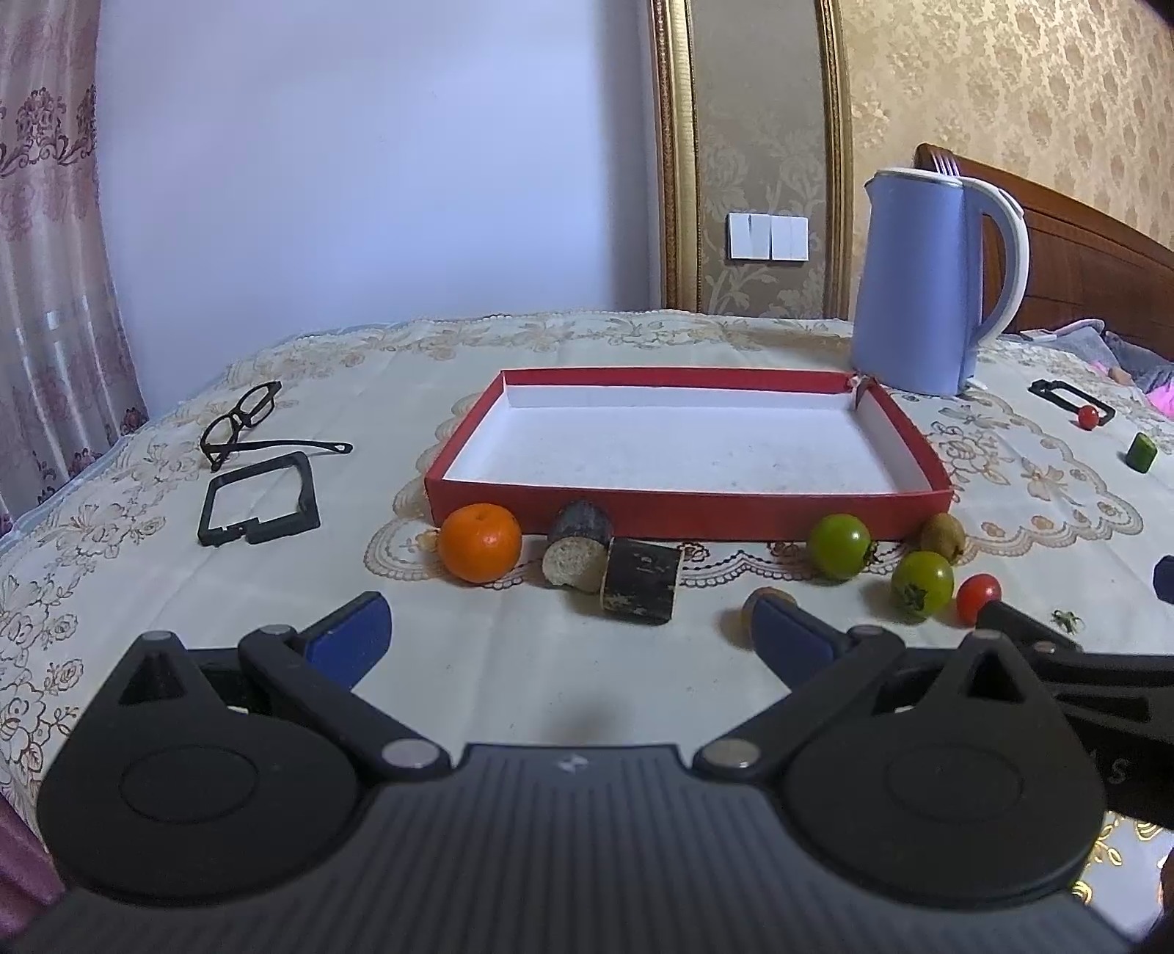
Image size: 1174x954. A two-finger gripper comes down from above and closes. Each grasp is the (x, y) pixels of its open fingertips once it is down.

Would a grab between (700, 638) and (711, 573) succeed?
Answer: No

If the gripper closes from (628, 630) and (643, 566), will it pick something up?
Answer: Yes

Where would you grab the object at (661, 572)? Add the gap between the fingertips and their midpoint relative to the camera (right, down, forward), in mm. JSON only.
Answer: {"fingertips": [[566, 626], [709, 570]], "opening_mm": 77, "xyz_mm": [32, 62, 247]}

